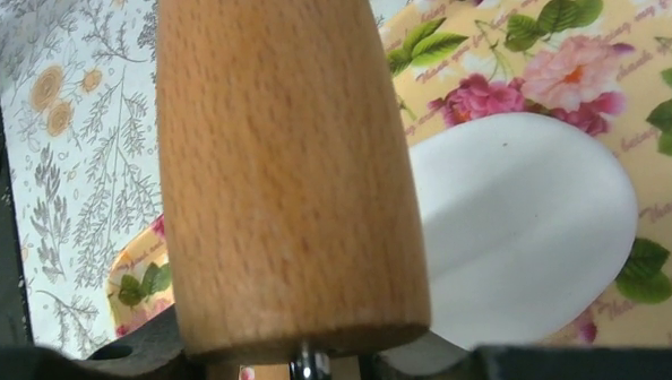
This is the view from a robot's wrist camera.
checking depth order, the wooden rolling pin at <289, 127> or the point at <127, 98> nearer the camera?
The wooden rolling pin at <289, 127>.
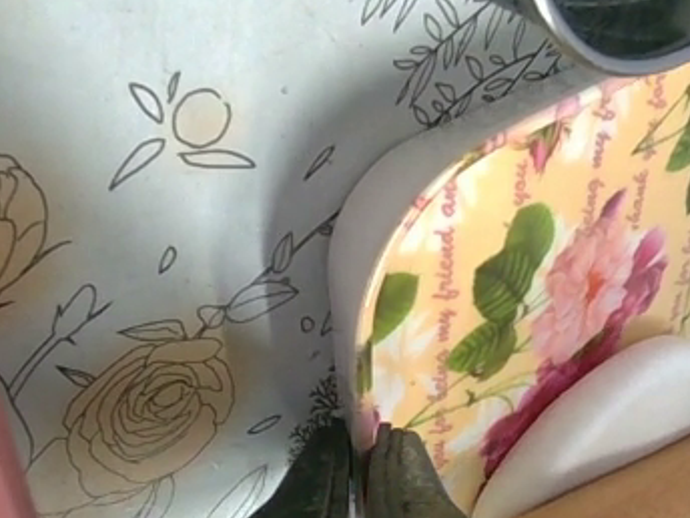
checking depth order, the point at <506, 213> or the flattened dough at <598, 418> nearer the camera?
The point at <506, 213>.
